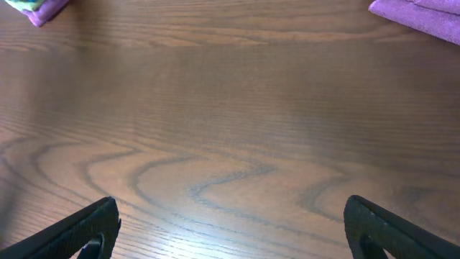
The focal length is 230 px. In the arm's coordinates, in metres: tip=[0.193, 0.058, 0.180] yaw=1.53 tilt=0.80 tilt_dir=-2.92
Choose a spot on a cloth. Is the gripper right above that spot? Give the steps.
Cloth: pixel (436, 22)
Spot straight below the gripper: (272, 212)
Gap right in the picture ≈ 0.201 m
Gap up in the picture ≈ 0.205 m
Picture right, in the arm's axes = (cos(yaw), sin(yaw)) = (cos(1.53), sin(1.53)) = (0.041, 0.999)
Picture up, in the arm's axes = (-sin(yaw), cos(yaw)) = (-0.999, 0.041)
Move = gap right × picture right + gap up × picture up = 0.201 × (0.041, 0.999) + 0.205 × (-0.999, 0.041) = (-0.197, 0.209) m
Target = tip + move = (0.193, 0.058) + (-0.197, 0.209) = (-0.004, 0.267) m
Length of the move = √((-0.197)² + 0.209²) = 0.287 m
Lined up (within 0.02 m)? 0.287 ≥ 0.02, so no
